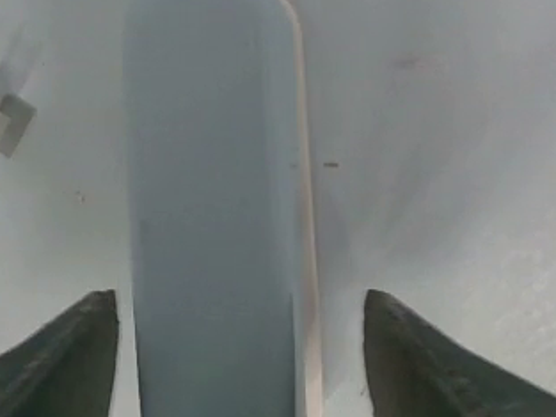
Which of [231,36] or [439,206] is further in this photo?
[439,206]

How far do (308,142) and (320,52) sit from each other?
1.9 cm

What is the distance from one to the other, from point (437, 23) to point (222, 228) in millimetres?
64

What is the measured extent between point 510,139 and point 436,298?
0.04 meters

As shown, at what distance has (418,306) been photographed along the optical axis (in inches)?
6.30

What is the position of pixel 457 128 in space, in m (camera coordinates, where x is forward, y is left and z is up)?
(0.149, -0.037, 0.017)

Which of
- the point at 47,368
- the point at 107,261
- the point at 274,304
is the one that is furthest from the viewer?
the point at 107,261

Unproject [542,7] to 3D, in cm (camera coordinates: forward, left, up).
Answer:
(14.1, -5.2, 4.0)

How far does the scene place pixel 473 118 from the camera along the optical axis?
0.15 metres

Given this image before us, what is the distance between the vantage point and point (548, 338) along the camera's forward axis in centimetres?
15.7

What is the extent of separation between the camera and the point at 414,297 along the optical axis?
16.0cm

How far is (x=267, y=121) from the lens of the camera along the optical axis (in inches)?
4.56

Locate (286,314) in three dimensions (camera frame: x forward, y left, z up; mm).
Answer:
(119, -1, -18)

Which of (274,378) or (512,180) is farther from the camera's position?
(512,180)

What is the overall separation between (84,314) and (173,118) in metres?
0.04

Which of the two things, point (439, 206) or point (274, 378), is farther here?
point (439, 206)

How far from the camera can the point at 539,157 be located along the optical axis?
0.485 ft

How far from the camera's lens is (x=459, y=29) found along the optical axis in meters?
0.14

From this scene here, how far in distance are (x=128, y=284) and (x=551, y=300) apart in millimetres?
97

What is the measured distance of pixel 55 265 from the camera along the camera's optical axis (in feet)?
0.56

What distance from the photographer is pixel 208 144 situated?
11.6cm

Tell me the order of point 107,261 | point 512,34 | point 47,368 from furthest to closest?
point 107,261 → point 512,34 → point 47,368
